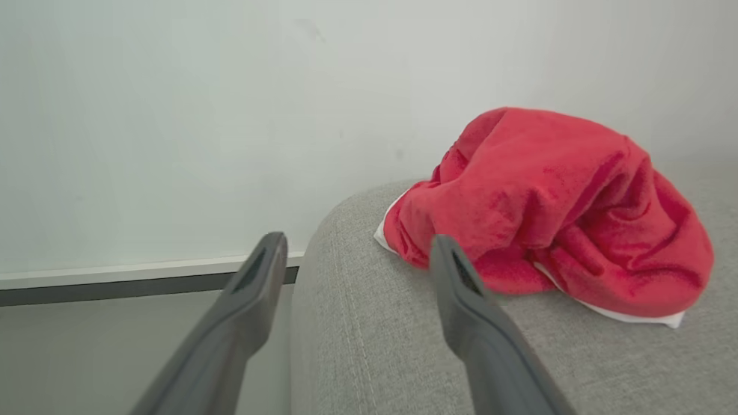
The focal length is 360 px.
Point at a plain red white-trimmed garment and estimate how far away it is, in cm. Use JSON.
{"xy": [550, 206], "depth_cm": 14.7}
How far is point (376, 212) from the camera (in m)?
0.29
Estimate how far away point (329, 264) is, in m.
0.27
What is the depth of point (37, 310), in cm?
59.6
